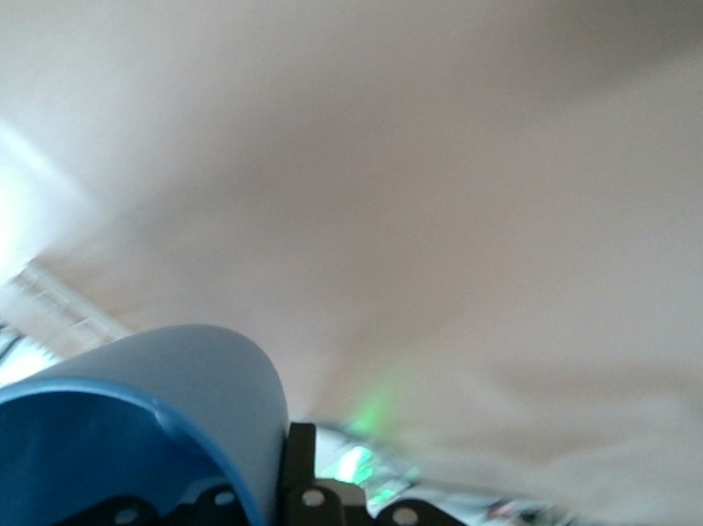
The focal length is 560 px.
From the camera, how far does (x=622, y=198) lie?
1.310 feet

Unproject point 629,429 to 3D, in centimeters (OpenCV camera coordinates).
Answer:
(30.1, 18.1, 62.1)

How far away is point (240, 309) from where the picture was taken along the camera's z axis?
2.512ft

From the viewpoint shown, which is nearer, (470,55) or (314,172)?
(470,55)

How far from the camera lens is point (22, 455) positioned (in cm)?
14.8

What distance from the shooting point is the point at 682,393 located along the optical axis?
541mm

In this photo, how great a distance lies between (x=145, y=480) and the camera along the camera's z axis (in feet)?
0.586

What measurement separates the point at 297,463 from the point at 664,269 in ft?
1.289

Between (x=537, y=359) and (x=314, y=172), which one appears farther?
(x=537, y=359)

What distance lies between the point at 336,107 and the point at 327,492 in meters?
0.355

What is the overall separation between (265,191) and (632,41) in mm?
338

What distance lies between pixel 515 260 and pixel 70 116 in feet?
1.549

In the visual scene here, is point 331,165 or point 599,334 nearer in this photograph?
point 331,165

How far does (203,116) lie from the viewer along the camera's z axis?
1.630ft

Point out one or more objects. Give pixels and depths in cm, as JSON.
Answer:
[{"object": "cup", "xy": [96, 461], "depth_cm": 17.0}]

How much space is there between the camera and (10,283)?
102.9cm

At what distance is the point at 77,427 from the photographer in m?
0.165

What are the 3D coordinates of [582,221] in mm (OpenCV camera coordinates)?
(173, -31, 428)
